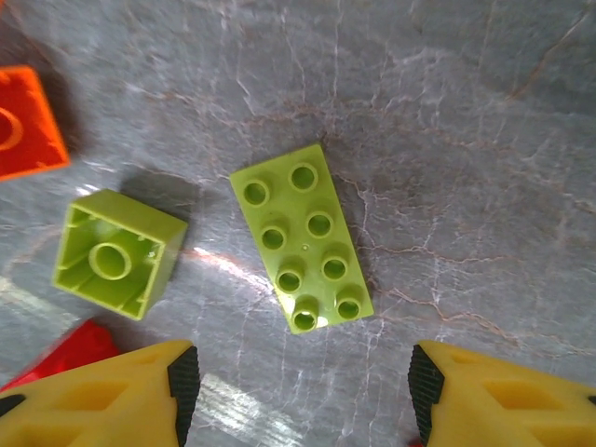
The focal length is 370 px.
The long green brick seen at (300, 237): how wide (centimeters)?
Looks like 3.1 cm.
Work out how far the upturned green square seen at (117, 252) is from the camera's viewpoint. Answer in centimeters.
It's roughly 12.2 cm from the lens.
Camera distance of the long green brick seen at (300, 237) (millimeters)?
The long green brick seen at (300, 237) sits about 123 mm away.
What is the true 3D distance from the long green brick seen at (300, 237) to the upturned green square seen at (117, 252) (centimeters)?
About 6.2 cm apart.
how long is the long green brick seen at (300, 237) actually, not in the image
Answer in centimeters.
It's 6.3 cm long.
